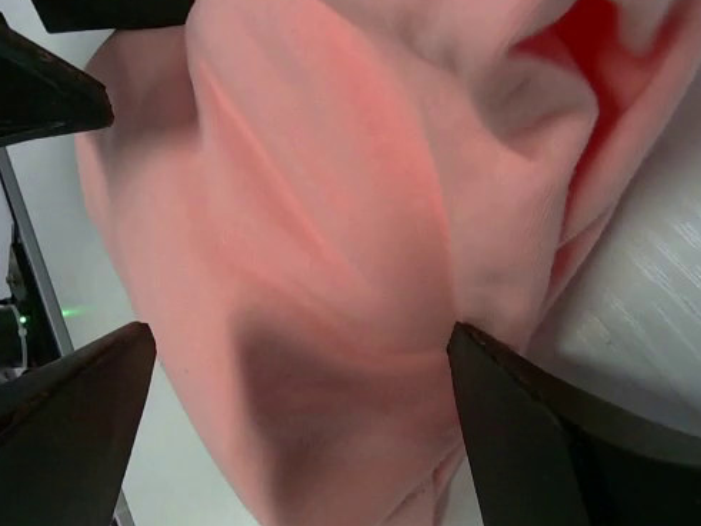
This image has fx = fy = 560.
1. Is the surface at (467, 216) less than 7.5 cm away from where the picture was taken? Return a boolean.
false
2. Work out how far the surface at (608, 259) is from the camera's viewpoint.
12.0 cm
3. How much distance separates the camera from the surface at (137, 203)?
21.7 cm
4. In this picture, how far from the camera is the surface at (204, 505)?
29.6 cm
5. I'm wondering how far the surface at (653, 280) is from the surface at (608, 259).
1.0 cm
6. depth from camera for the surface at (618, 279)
11.9 cm
